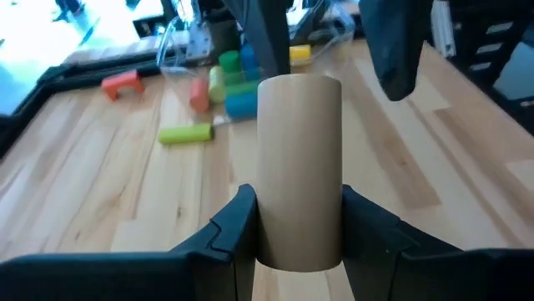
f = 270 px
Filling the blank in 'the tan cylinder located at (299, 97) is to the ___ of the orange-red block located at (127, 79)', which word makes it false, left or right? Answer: left
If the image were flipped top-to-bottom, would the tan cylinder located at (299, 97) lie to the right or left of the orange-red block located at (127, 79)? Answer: right
